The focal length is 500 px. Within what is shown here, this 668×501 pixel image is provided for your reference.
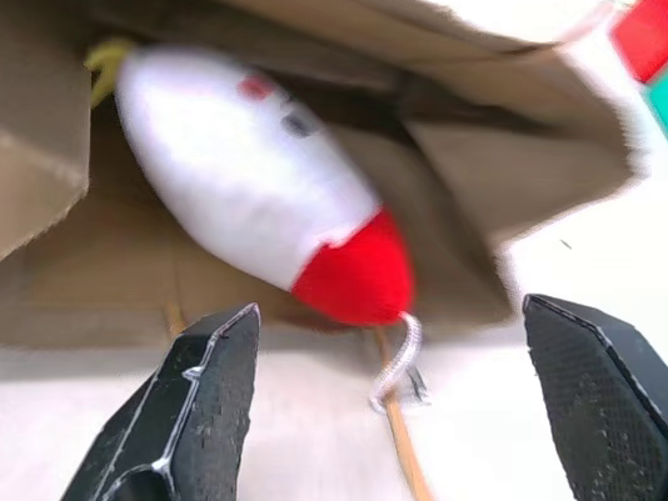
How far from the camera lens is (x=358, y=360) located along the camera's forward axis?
0.15 m

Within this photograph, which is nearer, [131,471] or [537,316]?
[131,471]

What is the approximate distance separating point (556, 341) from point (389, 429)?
0.242ft

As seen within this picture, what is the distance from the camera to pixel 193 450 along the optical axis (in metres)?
0.06

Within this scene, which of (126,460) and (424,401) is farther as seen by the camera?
(424,401)

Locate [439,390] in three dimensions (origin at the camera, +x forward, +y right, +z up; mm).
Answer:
(158, 34, -45)

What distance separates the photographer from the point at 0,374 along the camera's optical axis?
11.4 centimetres

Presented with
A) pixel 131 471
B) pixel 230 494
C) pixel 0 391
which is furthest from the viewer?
pixel 0 391

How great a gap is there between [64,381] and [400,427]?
3.63 inches

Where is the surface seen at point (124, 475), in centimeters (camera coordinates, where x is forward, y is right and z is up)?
(5.8, -2.5, -2.7)

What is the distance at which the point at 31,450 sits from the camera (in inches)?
4.31

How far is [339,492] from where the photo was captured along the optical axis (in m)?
0.13

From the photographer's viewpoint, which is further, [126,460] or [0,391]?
[0,391]

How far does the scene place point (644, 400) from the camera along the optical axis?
0.206ft

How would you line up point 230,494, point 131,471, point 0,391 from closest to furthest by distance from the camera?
point 131,471 < point 230,494 < point 0,391

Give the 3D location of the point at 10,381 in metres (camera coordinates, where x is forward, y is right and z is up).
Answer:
(0.114, -0.075, -0.031)

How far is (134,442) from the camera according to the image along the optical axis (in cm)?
6.1

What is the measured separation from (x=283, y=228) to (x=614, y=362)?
88mm

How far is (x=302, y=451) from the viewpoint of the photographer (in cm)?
13.2

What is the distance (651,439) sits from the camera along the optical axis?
0.06 metres

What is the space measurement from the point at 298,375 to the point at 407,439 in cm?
3.8

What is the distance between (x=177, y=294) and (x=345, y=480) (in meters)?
0.07

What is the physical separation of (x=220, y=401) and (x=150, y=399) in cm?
1.2
